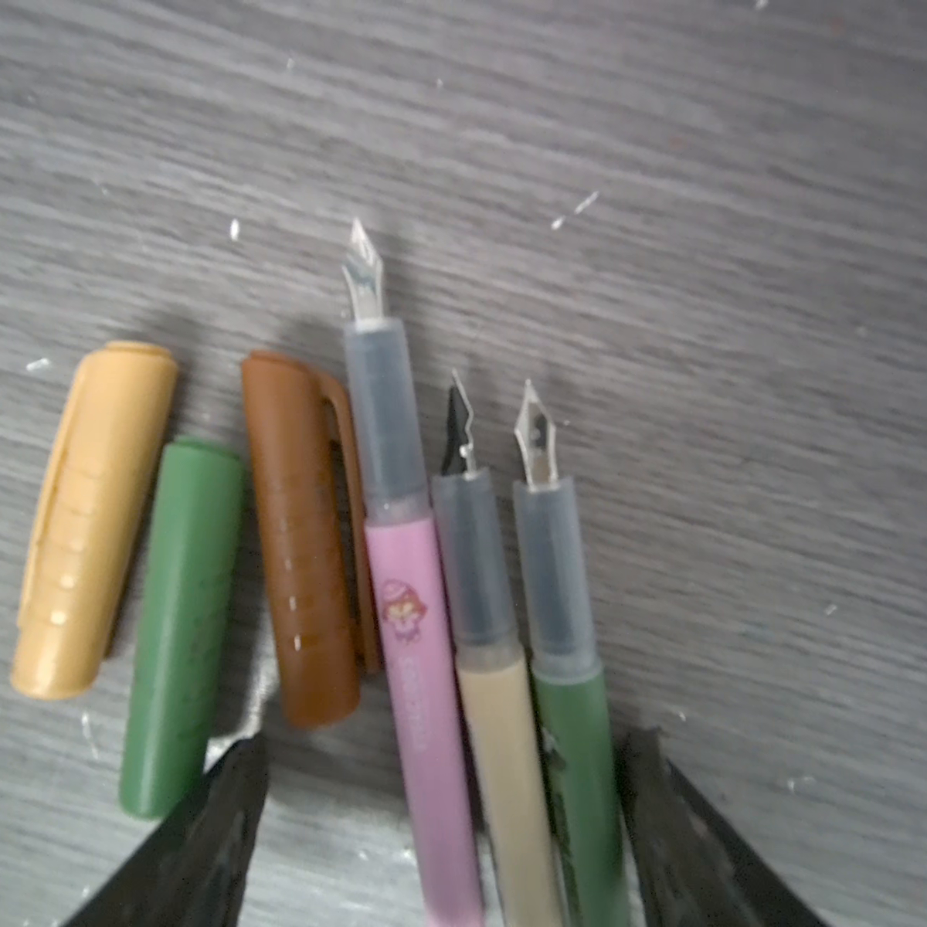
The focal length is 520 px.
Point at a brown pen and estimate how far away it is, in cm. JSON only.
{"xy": [326, 645], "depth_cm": 8.7}
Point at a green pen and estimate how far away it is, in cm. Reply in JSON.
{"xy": [552, 565], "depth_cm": 8.7}
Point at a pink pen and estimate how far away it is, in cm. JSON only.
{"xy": [382, 394], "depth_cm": 8.6}
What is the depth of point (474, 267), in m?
0.090
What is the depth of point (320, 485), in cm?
8.6
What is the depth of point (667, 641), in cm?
9.5
